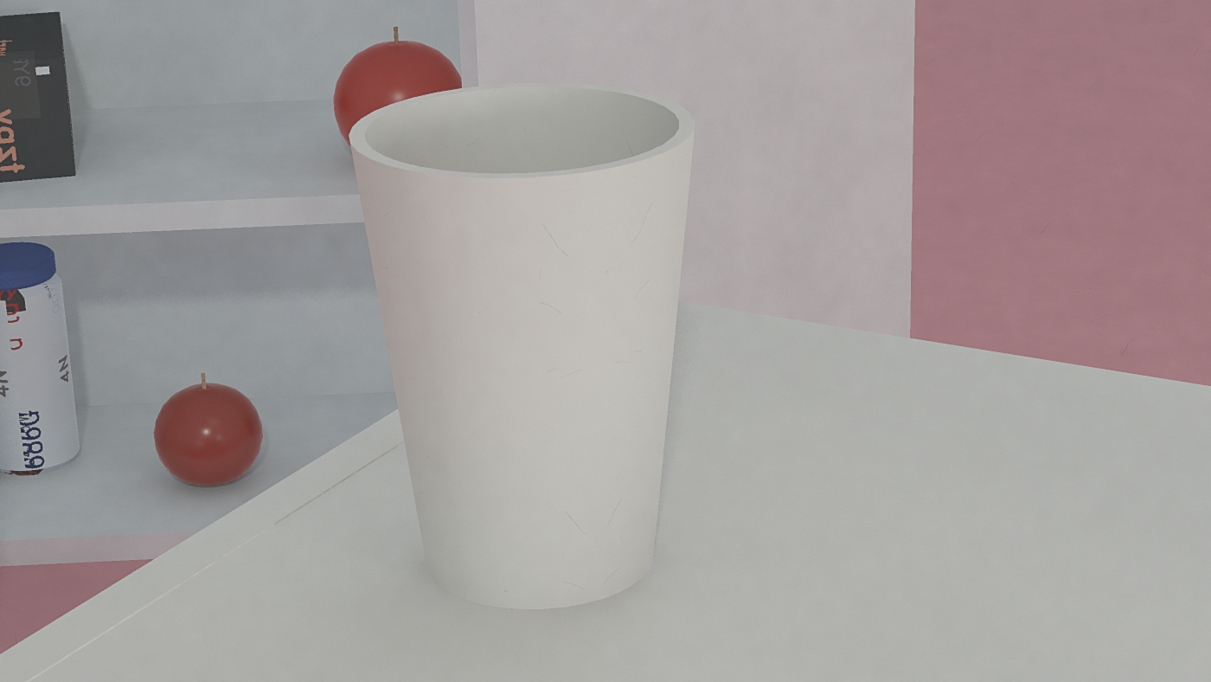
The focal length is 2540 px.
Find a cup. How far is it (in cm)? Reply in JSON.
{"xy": [530, 325], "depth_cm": 47.2}
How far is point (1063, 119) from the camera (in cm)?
241.9
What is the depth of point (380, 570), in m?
0.519
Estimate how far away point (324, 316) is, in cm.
174.1
